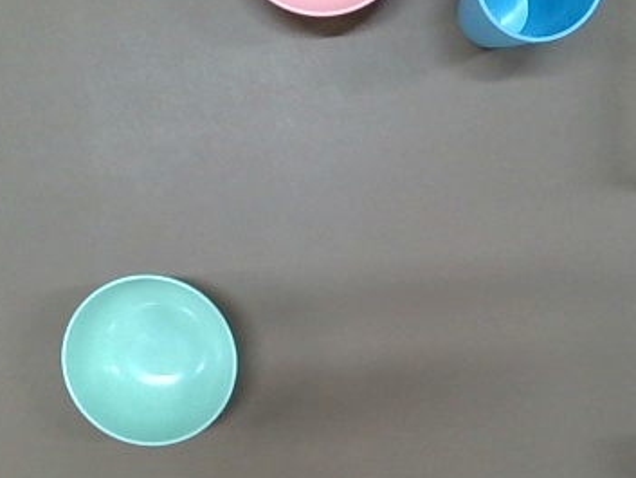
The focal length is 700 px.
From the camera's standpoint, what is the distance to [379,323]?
58.0cm

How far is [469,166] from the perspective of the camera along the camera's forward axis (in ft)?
1.871

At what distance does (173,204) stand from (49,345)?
160 mm

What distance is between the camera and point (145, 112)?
0.557m

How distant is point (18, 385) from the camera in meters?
0.575

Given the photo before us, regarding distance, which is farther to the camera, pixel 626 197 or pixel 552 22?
pixel 626 197

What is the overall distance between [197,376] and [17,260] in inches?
7.00

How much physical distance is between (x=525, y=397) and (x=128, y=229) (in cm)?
35.9

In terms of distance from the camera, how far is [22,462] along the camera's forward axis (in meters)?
0.580

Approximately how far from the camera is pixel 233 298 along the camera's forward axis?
1.886 feet

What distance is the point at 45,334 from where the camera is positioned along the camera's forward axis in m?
0.572

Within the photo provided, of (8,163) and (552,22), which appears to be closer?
(552,22)

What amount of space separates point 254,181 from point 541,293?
252 millimetres

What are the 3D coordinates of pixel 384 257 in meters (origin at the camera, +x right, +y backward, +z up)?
(0.054, -0.575, -0.015)

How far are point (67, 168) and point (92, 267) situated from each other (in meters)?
0.083

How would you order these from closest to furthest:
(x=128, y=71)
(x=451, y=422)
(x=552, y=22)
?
(x=552, y=22) < (x=128, y=71) < (x=451, y=422)

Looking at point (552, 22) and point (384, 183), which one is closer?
point (552, 22)

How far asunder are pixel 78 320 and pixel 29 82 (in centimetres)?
19.6

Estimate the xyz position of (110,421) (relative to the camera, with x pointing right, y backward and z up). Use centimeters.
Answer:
(-16.2, -53.0, -14.2)

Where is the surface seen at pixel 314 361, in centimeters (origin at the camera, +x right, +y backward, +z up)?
(-0.4, -58.2, -10.3)

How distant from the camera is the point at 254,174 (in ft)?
1.855

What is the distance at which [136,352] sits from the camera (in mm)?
564

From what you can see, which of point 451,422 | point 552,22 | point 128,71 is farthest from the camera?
point 451,422
